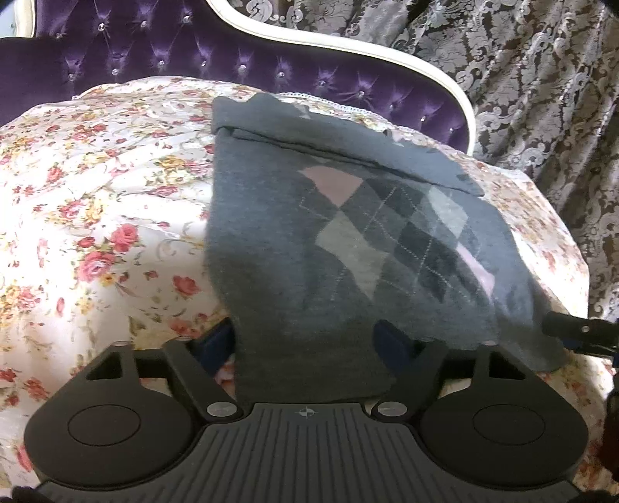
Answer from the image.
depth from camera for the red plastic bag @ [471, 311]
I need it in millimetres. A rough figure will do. No red plastic bag in this image.
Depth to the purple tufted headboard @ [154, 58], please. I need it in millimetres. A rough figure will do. 434
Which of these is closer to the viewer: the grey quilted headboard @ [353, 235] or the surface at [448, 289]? No grey quilted headboard visible.
